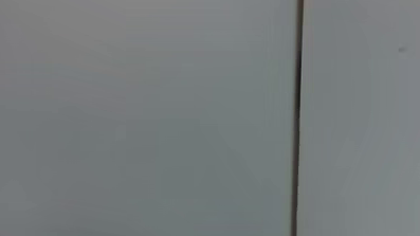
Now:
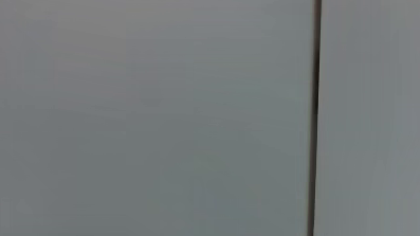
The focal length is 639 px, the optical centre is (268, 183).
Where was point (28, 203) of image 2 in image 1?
[35, 193]
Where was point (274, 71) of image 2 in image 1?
[261, 71]
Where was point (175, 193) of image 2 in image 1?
[171, 182]
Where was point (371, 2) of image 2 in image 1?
[349, 9]
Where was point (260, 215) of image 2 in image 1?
[249, 203]
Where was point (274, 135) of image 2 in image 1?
[261, 130]
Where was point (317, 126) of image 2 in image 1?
[301, 121]
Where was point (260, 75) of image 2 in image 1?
[249, 75]
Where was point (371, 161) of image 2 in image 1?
[350, 153]
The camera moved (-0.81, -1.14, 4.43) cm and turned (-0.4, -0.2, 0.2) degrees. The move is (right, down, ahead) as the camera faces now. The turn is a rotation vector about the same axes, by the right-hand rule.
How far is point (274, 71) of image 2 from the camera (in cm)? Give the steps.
Same point in image 1: (261, 71)
Lens distortion: small
With the camera's turn undone = (261, 71) rotated by (0.4, 0.2, -0.2) degrees = (263, 66)
Shift in x = 263 - 274 = -11 px
Pixels from centre = 263 - 268 = -5 px
Depth = (focal length * move right - pixels from centre * move ahead) / shift = (639 * (-0.81) - (-5) * 4.43) / (-11) = (-517.59 - (-22.15)) / (-11) = -495.44 / (-11) = 45.0 cm
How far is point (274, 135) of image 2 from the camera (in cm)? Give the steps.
Same point in image 1: (261, 130)
Lens distortion: small
With the camera's turn undone = (261, 130) rotated by (0.4, 0.2, -0.2) degrees = (263, 126)
Shift in x = 263 - 274 = -11 px
Pixels from centre = 263 - 268 = -5 px
Depth = (focal length * move right - pixels from centre * move ahead) / shift = (639 * (-0.81) - (-5) * 4.43) / (-11) = (-517.59 - (-22.15)) / (-11) = -495.44 / (-11) = 45.0 cm
